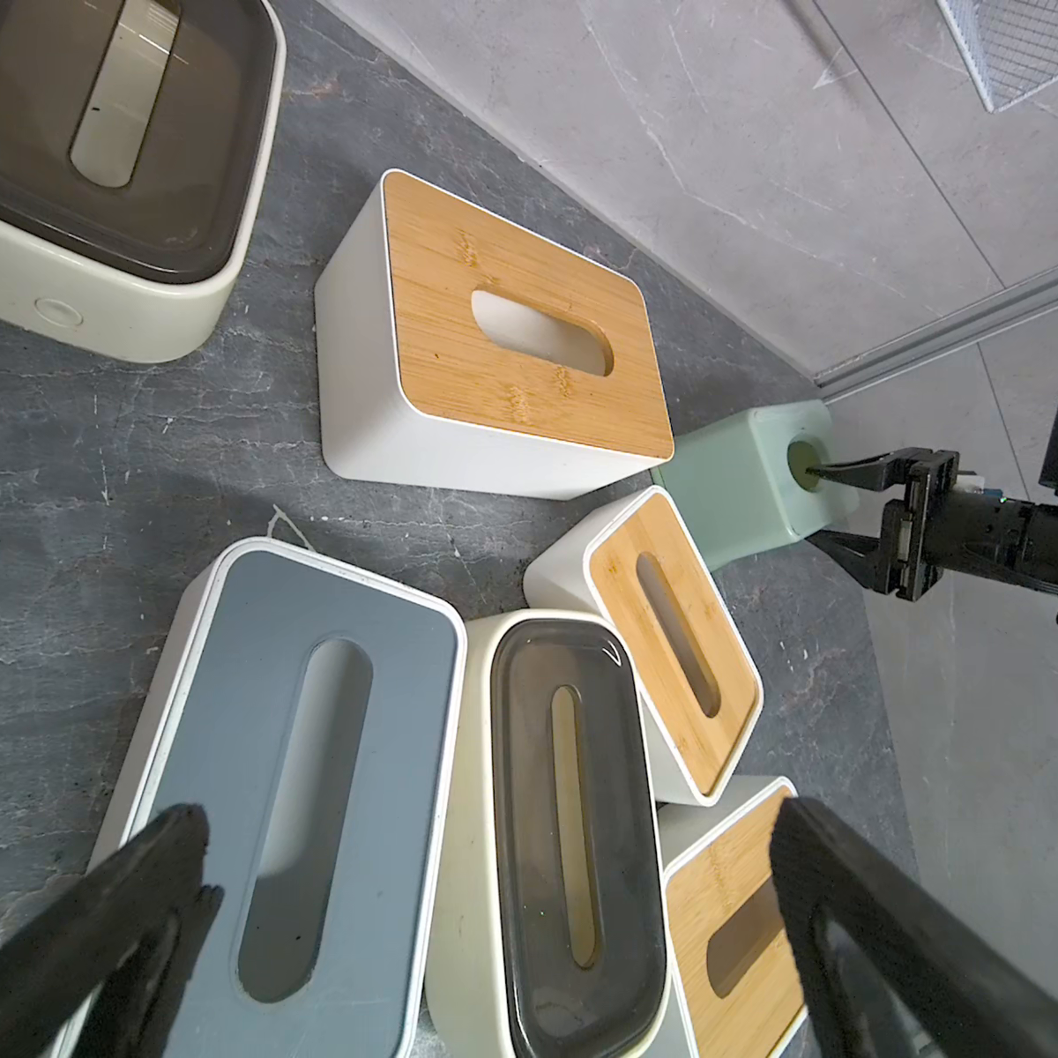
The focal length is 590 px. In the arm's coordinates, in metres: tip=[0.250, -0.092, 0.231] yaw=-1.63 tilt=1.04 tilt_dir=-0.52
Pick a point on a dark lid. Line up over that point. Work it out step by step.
Dark lid: pixel (87, 119)
Where the gripper would land: (185, 808)
Gap right in the picture ≈ -0.100 m
Gap up in the picture ≈ 0.243 m
Picture right, in the arm's axes = (cos(yaw), sin(yaw)) = (cos(-1.63), sin(-1.63)) = (-0.059, -0.998)
Picture up, in the arm's axes = (-sin(yaw), cos(yaw)) = (0.998, -0.059)
Move = gap right × picture right + gap up × picture up = -0.100 × (-0.059, -0.998) + 0.243 × (0.998, -0.059) = (0.248, 0.085) m
Goal = tip + move = (0.250, -0.092) + (0.248, 0.085) = (0.498, -0.007) m
Distance to move = √(0.248² + 0.085²) = 0.262 m
Already lined up (within 0.02 m)? 0.262 ≥ 0.02, so no
